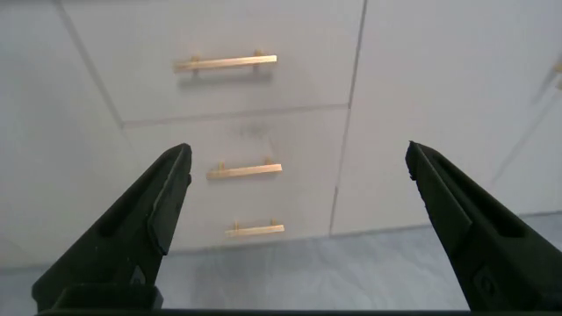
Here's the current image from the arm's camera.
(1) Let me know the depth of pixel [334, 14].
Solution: About 41.9 centimeters.
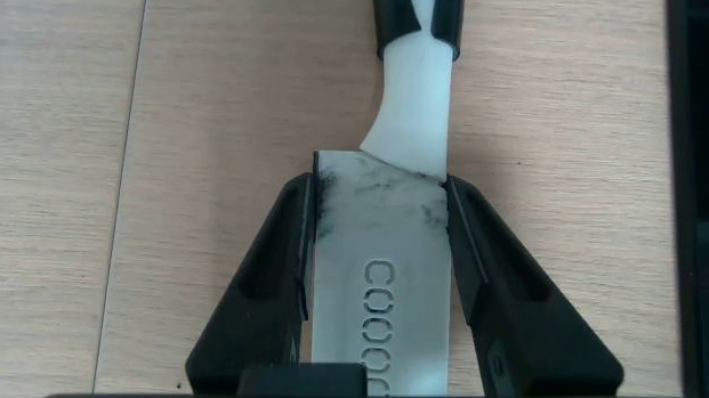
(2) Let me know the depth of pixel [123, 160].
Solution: About 14.5 centimeters.
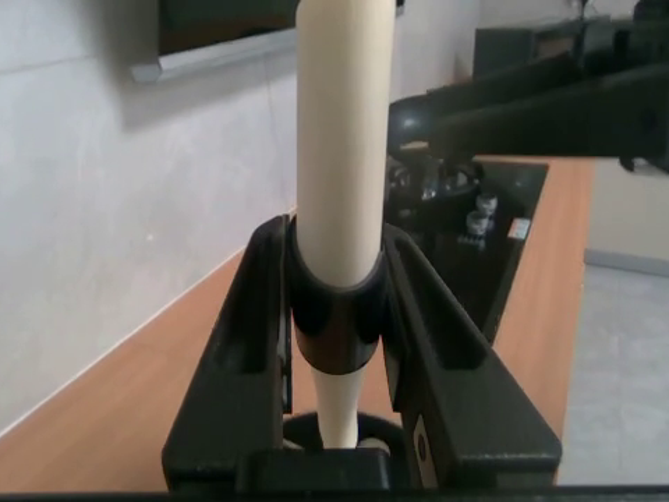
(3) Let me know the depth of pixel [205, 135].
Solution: About 75.9 centimeters.
